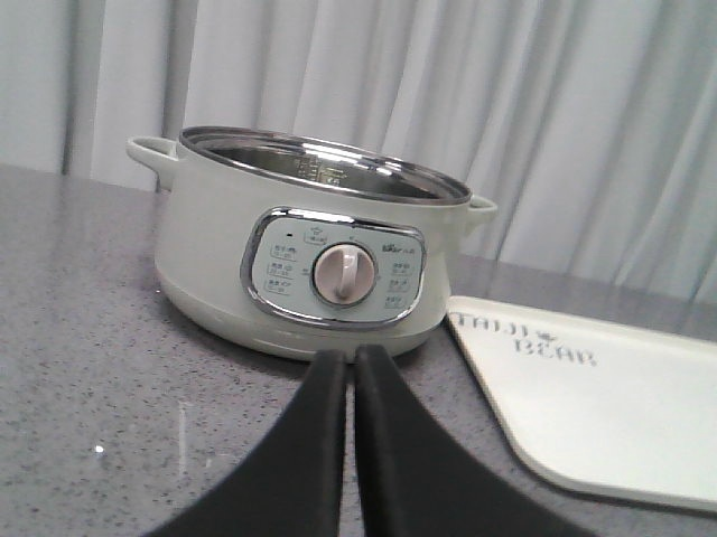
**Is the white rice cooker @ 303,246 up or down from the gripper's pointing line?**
In the tool frame, pointing straight at the white rice cooker @ 303,246 requires the gripper to move down.

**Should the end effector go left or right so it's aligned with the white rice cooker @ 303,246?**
The side of the gripper that the white rice cooker @ 303,246 is on is the left.

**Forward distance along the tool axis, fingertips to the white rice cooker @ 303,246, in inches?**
The along-axis distance from the fingertips to the white rice cooker @ 303,246 works out to 8.6 in.

